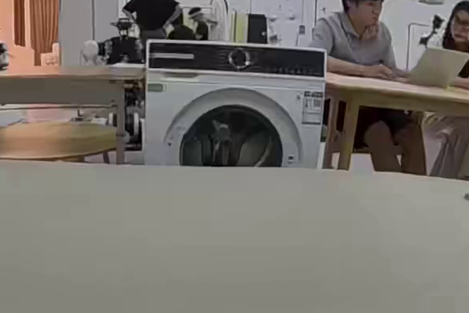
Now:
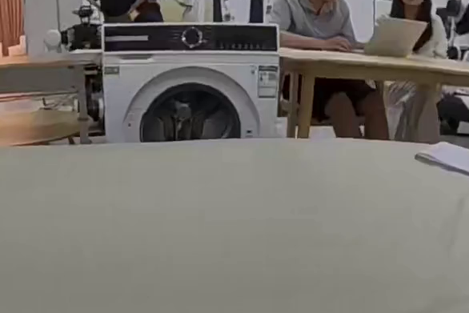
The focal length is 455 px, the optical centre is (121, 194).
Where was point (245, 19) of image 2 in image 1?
[290, 42]
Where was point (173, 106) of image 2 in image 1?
[212, 126]
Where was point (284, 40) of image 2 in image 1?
[330, 66]
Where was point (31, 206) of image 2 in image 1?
[80, 233]
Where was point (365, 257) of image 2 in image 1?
[429, 308]
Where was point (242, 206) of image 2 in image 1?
[301, 245]
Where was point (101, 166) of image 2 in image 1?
[149, 190]
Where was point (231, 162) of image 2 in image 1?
[283, 194]
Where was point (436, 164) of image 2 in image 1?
out of view
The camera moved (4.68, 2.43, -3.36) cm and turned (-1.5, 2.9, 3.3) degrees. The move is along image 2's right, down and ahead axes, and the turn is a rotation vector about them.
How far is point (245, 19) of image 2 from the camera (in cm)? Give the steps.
Match in image 1: (290, 42)
Lens distortion: too large to triangulate
Depth: about 139.4 cm
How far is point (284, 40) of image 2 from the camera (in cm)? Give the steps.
Match in image 1: (330, 66)
Lens distortion: too large to triangulate
Depth: about 192.5 cm
